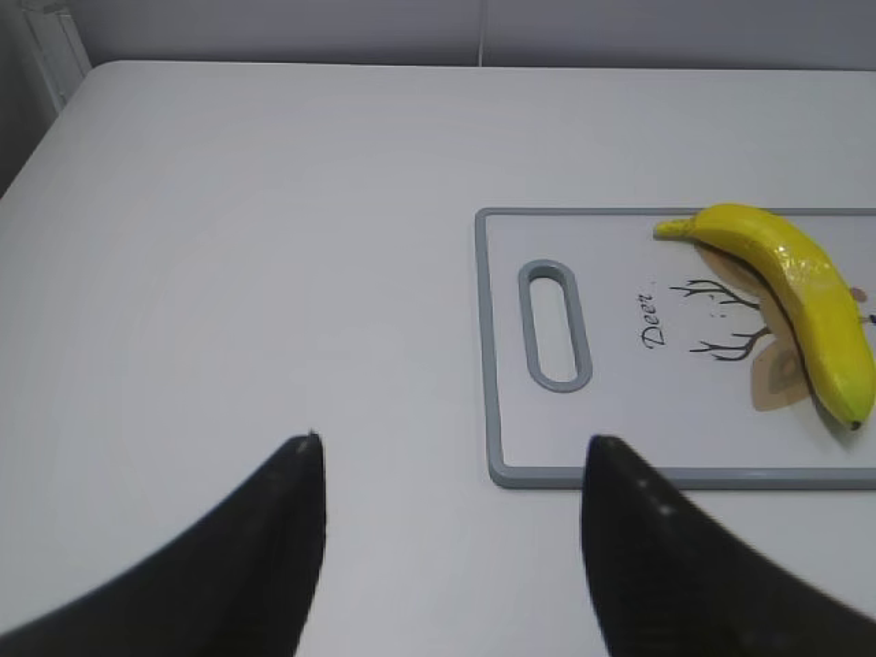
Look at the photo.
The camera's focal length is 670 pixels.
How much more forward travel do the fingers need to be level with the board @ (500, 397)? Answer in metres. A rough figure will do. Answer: Roughly 0.26 metres ahead of the tips.
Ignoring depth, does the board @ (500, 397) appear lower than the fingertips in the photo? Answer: No.
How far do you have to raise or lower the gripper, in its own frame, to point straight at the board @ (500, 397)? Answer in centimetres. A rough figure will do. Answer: Move 12 centimetres down.
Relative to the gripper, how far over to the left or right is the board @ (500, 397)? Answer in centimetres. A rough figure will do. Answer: For the board @ (500, 397): 3 centimetres right.
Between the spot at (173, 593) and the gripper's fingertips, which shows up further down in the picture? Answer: In the picture, the spot at (173, 593) appears further down.
